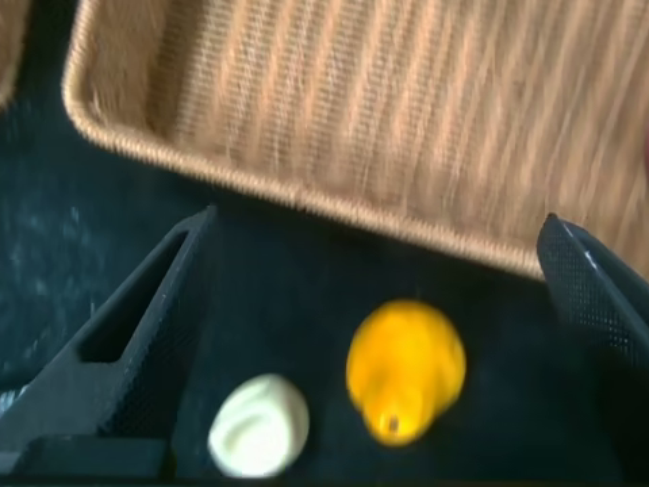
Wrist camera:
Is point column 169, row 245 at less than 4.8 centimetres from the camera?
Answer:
No.
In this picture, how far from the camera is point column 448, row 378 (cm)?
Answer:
23.9 centimetres.
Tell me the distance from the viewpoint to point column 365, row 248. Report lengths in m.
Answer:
0.285 metres.
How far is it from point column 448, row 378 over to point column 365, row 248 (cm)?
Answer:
9.5 centimetres.
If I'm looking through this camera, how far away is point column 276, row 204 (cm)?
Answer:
29.0 centimetres.
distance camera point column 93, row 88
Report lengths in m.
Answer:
0.237 metres.
